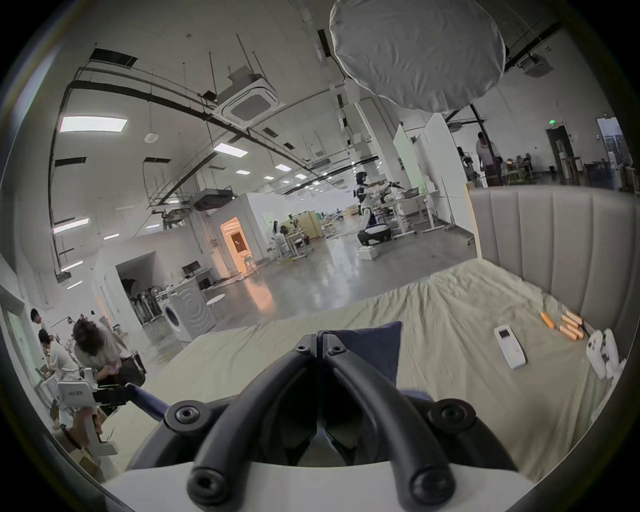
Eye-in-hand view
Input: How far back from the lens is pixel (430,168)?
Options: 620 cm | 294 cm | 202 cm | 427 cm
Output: 294 cm
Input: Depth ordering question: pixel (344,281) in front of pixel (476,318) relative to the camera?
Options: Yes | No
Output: No
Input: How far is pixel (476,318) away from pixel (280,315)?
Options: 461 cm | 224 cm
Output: 224 cm
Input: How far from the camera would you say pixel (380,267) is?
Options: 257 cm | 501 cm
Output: 257 cm
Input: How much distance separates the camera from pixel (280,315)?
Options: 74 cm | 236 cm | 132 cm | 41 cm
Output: 236 cm
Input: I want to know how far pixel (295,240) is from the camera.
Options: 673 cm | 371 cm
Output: 673 cm
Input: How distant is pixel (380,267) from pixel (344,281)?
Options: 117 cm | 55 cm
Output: 55 cm
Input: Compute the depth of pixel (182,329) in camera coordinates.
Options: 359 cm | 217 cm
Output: 217 cm
